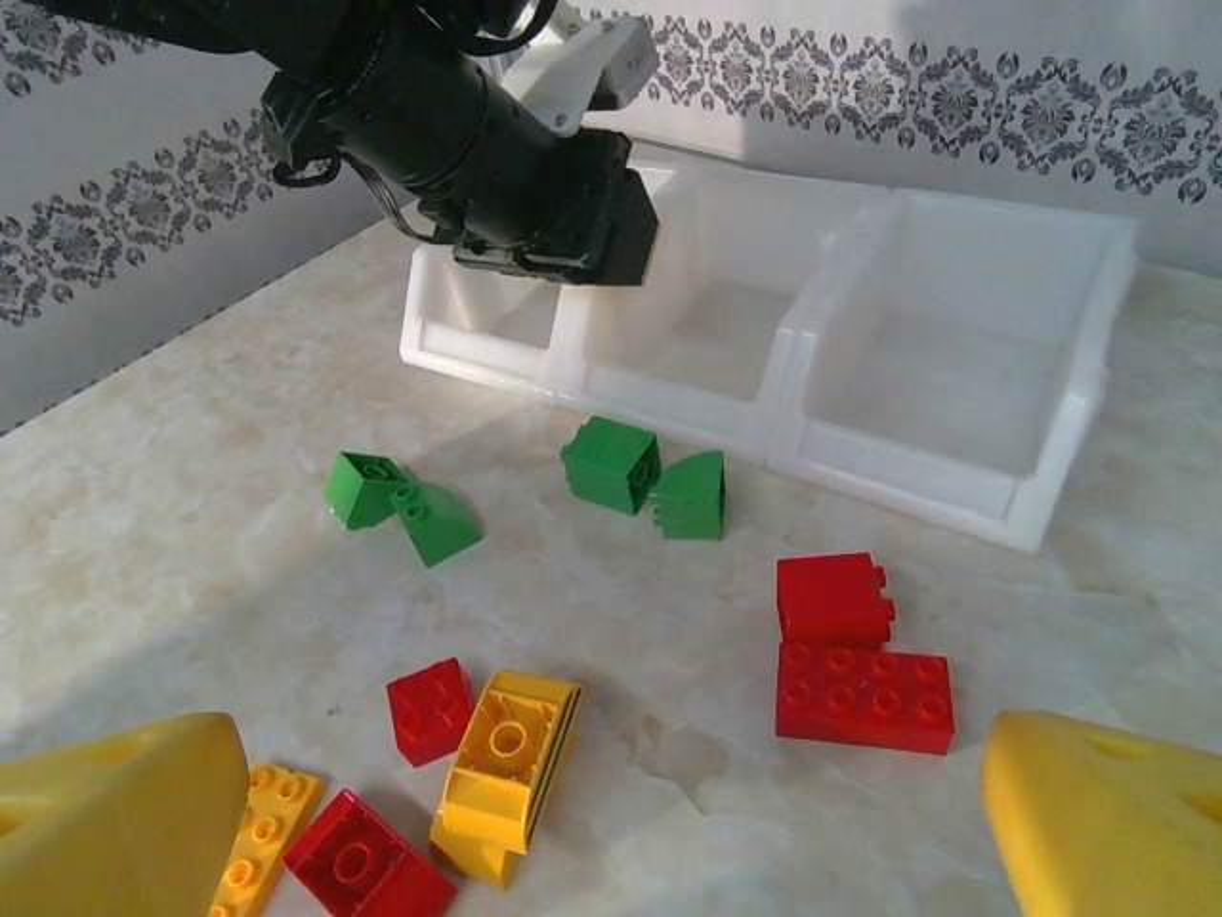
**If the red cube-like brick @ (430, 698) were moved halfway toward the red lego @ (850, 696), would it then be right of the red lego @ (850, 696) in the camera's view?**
no

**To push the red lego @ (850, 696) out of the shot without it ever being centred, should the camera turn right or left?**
left

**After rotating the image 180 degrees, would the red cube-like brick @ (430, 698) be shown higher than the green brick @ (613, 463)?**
yes

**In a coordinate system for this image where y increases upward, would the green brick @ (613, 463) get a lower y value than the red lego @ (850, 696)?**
no

